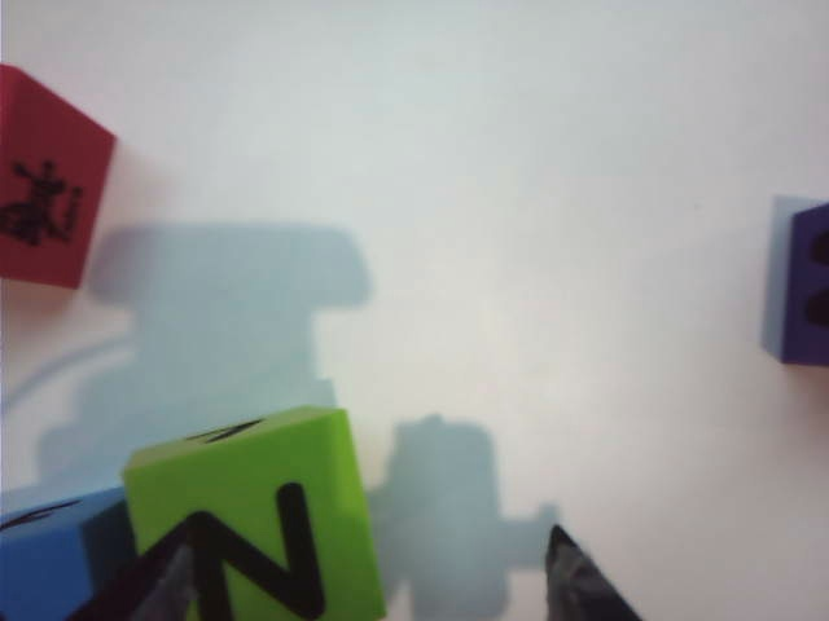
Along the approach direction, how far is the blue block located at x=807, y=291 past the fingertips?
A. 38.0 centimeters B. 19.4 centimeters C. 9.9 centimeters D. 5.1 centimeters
C.
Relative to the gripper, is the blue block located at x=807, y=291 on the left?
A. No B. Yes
A.
